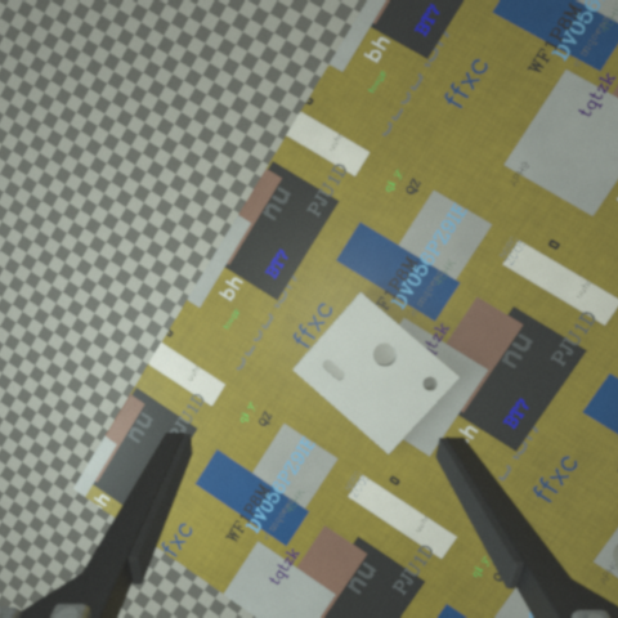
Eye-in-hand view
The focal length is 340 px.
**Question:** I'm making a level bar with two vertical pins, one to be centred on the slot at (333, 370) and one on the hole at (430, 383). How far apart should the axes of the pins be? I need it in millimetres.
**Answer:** About 75mm.

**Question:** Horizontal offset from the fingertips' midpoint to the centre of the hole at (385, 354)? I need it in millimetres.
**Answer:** About 53mm.

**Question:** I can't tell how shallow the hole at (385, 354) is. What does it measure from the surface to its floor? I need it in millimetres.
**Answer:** About 8mm.

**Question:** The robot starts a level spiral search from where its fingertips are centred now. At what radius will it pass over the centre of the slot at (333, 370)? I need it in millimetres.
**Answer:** About 12mm.

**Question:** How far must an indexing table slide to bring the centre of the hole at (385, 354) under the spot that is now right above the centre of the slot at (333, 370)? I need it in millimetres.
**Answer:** About 42mm.

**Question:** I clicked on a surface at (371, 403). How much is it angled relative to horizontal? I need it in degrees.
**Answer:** About 0 deg.

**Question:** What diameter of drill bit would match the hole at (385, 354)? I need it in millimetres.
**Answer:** About 19mm.

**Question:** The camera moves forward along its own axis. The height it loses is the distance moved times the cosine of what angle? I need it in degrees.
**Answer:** About 3 deg.

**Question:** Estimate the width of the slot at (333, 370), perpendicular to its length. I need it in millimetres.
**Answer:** About 8mm.

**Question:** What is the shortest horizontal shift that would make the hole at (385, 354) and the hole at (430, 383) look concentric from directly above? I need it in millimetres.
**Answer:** About 41mm.

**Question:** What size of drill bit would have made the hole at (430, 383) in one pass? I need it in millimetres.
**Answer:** About 11mm.

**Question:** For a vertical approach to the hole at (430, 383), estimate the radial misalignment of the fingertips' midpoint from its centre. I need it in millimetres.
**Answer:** About 87mm.

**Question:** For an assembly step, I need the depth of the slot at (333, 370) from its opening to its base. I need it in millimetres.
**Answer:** About 3mm.

